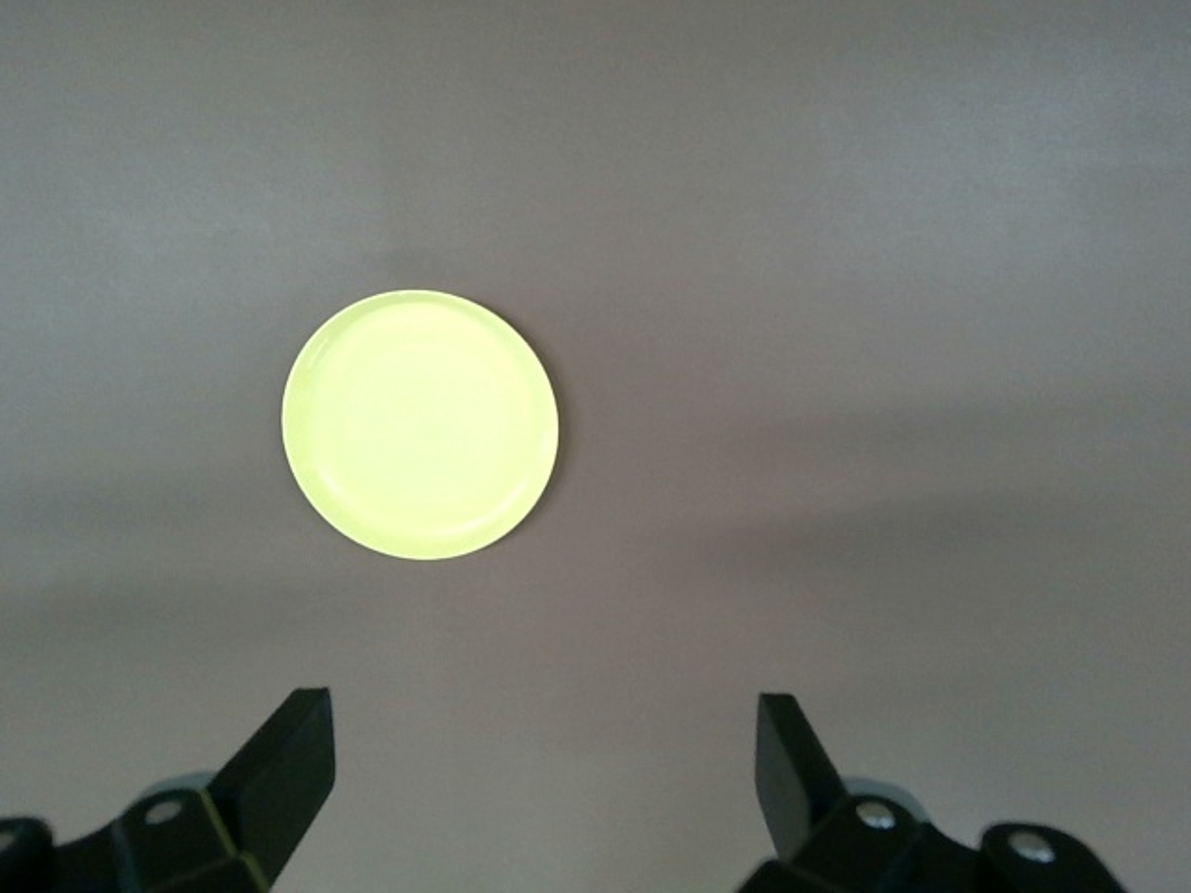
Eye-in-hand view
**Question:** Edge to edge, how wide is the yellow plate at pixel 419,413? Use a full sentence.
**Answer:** The real width of the yellow plate at pixel 419,413 is roughly 18.6 centimetres.

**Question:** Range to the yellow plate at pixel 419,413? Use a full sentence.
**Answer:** The depth of the yellow plate at pixel 419,413 is 49.8 centimetres.

